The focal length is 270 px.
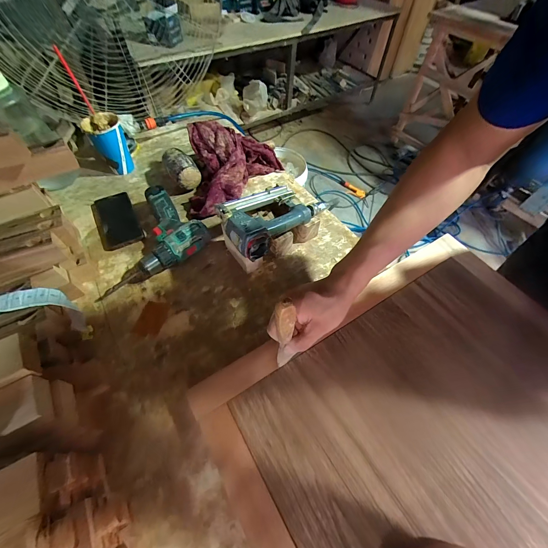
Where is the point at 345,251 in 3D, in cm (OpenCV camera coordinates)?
(15.7, -4.8, 58.7)

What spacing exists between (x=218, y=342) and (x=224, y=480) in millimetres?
196

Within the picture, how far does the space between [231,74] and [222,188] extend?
187.0 cm

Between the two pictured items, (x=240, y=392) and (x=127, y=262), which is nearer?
(x=240, y=392)

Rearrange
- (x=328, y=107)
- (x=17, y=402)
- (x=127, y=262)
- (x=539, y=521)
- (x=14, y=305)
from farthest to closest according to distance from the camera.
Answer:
1. (x=328, y=107)
2. (x=127, y=262)
3. (x=14, y=305)
4. (x=539, y=521)
5. (x=17, y=402)

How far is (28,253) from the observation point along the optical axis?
0.41m

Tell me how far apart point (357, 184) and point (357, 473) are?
69.48 inches

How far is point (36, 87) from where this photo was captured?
140.2 centimetres

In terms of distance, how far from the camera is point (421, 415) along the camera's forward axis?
1.297 feet

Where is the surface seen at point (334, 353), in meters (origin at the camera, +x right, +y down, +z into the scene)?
(0.096, 0.127, 0.428)

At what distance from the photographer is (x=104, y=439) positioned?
1.269 feet

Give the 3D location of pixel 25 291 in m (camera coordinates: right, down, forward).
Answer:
(-0.385, 0.028, 0.416)

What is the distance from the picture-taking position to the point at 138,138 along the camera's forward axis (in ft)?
2.64

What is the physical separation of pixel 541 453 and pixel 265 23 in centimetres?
224.7

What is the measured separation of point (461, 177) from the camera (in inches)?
13.90

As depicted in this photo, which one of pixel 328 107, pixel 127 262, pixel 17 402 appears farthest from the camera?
pixel 328 107

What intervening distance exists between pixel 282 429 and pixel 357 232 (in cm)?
134.5

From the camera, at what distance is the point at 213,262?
1.857 ft

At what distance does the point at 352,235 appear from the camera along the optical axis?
616 millimetres

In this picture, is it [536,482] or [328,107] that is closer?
[536,482]

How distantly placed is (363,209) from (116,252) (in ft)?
4.95

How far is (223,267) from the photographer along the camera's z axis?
561 millimetres

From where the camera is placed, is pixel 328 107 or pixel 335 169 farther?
pixel 328 107
